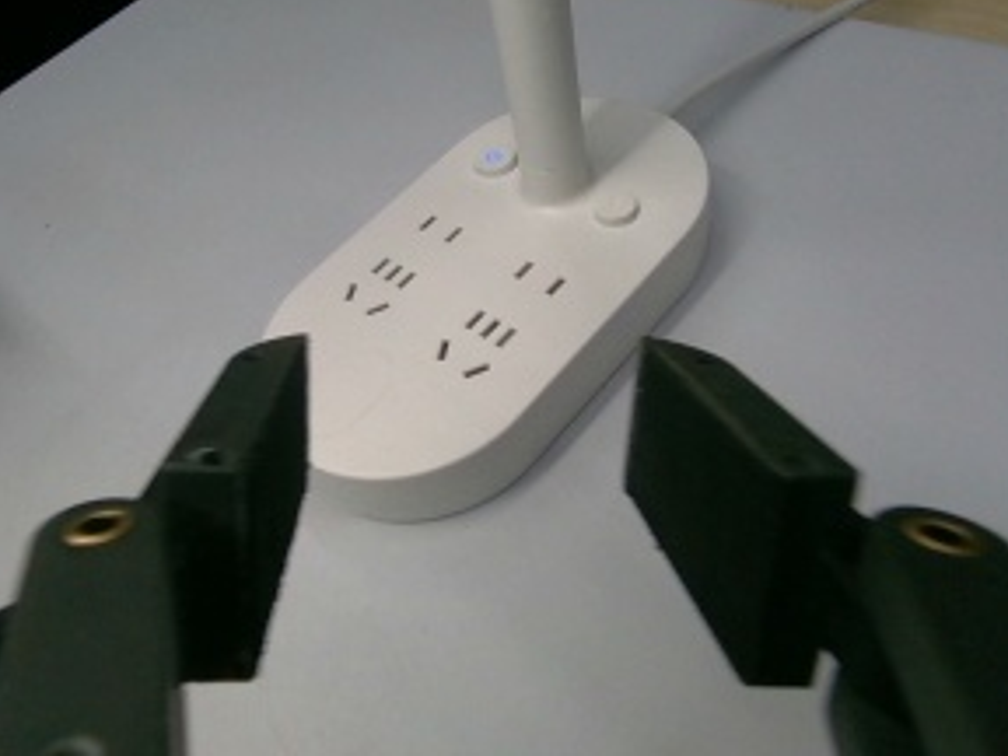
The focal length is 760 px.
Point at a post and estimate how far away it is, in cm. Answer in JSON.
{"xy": [537, 61], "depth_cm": 21.8}
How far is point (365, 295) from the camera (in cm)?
25.7
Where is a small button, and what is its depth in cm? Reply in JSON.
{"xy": [495, 155], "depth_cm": 28.1}
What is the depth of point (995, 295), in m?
0.23
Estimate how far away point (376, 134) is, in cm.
36.3
